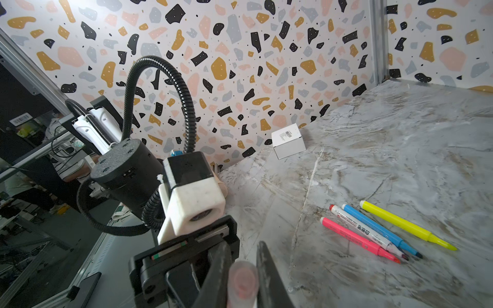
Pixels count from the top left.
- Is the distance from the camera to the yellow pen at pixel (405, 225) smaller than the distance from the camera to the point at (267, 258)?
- no
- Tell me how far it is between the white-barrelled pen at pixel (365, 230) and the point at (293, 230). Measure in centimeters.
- 13.0 cm
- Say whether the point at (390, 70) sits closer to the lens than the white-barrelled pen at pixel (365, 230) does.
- no
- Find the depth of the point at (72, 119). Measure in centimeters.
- 32.4 cm
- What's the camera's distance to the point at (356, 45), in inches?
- 24.1 in
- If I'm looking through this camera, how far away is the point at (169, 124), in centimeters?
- 64.4 cm
